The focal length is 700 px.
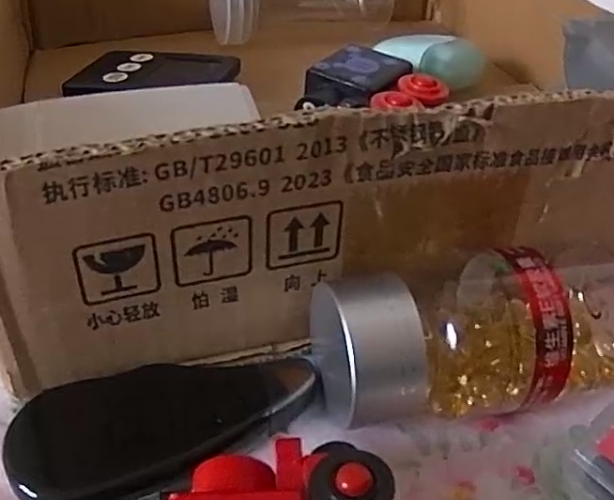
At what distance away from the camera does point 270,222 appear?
0.174 m

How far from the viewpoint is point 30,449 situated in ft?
0.527

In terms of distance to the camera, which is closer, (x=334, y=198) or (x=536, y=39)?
(x=334, y=198)

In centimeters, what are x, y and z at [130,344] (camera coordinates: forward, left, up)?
(18.3, 4.7, -2.5)

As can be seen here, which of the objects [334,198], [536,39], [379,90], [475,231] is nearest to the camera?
[334,198]

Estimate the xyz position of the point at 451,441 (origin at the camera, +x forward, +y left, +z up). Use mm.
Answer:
(184, -40, -52)

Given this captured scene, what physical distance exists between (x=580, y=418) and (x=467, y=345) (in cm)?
5.7

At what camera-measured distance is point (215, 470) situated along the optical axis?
0.141 m

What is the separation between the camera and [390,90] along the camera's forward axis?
0.261 metres

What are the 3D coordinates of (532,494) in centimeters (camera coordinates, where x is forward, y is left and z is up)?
(17.3, -6.2, -6.4)

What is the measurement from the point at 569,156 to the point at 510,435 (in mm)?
82

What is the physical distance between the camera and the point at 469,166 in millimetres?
183

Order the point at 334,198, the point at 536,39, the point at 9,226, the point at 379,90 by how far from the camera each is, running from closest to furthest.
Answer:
the point at 9,226
the point at 334,198
the point at 379,90
the point at 536,39

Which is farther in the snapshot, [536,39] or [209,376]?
[536,39]

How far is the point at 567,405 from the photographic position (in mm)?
198

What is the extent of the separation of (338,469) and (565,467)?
0.265ft

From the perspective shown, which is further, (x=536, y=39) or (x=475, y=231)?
(x=536, y=39)

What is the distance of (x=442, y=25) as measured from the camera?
1.345 feet

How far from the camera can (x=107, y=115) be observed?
0.203 meters

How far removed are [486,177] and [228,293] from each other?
0.252 feet

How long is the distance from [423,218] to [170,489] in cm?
9.8

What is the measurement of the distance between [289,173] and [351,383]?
0.171 feet

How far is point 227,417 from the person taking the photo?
174 mm
